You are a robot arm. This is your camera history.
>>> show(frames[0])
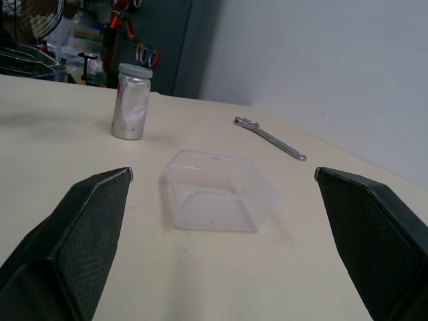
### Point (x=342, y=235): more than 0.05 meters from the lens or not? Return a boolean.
true

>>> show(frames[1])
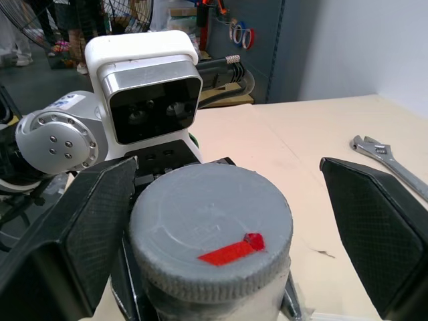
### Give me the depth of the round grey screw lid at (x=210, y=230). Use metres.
Looks like 0.072 meters.

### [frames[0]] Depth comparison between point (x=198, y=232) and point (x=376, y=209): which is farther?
It would be point (x=198, y=232).

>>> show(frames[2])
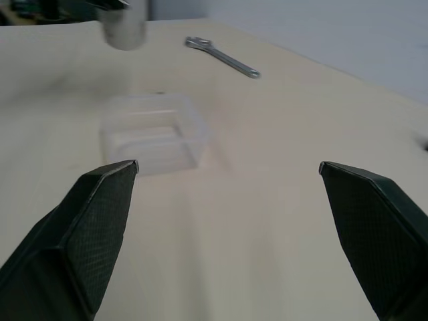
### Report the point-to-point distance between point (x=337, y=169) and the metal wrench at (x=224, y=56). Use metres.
0.541 meters

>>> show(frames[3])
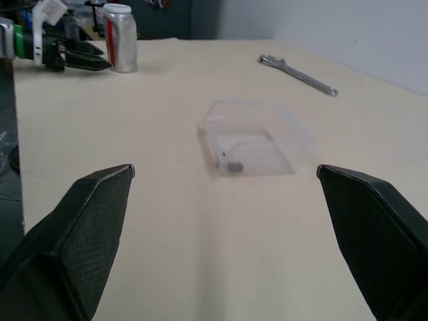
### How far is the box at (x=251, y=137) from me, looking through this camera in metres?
The camera is 0.352 meters from the box at (x=251, y=137).

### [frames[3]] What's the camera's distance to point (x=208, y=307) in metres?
Estimated at 0.179 meters.

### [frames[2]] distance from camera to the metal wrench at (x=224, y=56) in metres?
Somewhere near 0.582 meters.

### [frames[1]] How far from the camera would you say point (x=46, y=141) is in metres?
The depth is 0.206 meters.

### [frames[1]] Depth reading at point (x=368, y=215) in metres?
About 0.072 meters from the camera.

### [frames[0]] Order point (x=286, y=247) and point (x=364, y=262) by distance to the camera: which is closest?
I'd say point (x=364, y=262).

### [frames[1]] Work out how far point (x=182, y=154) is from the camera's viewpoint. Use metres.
0.153 meters.

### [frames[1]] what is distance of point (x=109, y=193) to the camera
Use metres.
Maybe 0.074 meters.

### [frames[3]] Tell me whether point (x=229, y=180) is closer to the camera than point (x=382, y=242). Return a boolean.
false

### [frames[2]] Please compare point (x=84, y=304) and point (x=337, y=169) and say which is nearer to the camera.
The nearer one is point (x=84, y=304).

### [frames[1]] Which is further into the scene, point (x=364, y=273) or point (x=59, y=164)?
Point (x=59, y=164) lies farther out.

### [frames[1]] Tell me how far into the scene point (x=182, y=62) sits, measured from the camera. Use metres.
Around 0.114 meters.

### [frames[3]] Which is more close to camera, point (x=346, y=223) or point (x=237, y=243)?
Point (x=346, y=223) sits closer.

